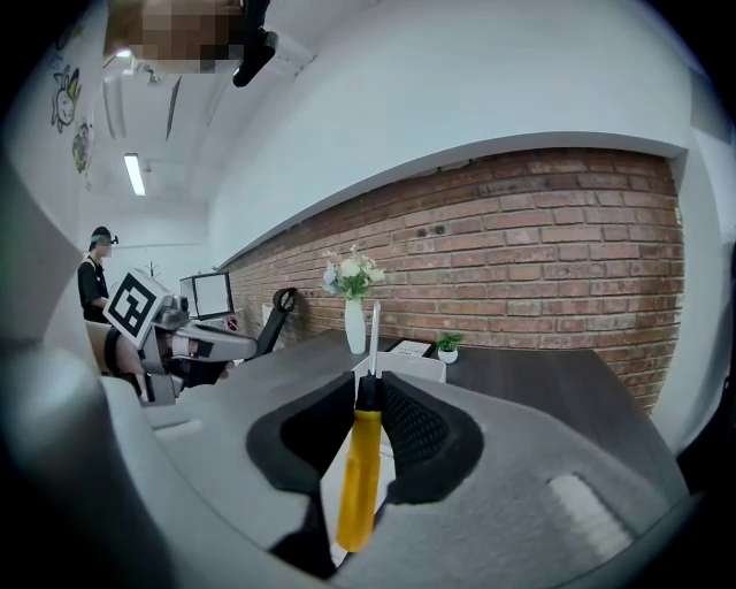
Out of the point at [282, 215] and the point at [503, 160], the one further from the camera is the point at [282, 215].
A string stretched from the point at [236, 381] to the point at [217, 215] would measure 2712 millimeters.
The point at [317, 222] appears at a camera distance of 965 millimeters.
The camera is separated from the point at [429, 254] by 631 millimeters.
